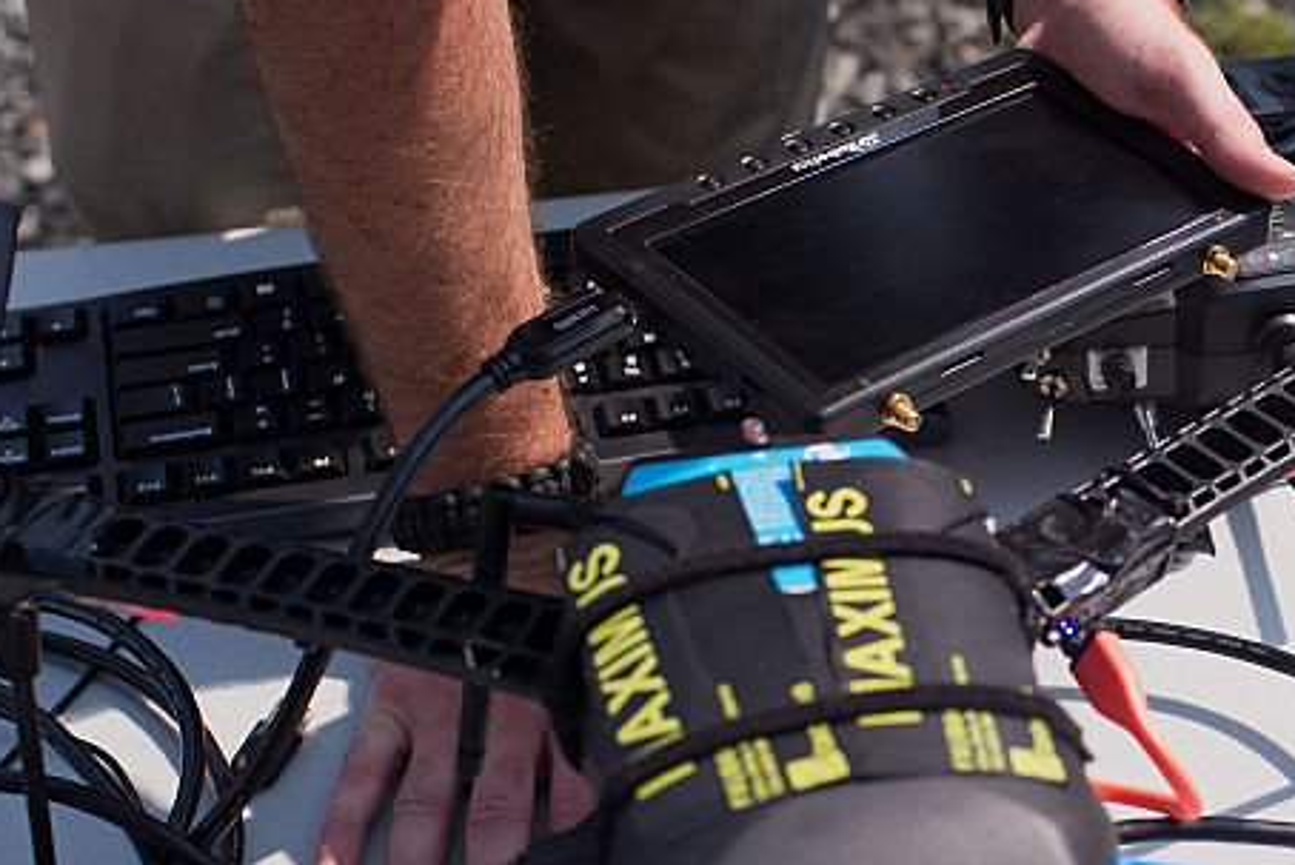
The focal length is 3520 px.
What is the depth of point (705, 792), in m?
0.928
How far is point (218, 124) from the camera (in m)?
1.682
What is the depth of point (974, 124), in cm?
122.3
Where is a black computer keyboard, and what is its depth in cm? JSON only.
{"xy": [78, 418], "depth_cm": 131.5}
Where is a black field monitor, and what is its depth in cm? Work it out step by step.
Position in the image: (922, 241)
Opposite edges: (594, 275), (1267, 206)
Size in the image = sqrt((1267 - 594)**2 + (275 - 206)**2) = 677 px
Physical size ~ 22.3 cm
Distance from the camera = focal length * physical size / size in the image = 3520 * 22.3 / 677 = 115.9 cm
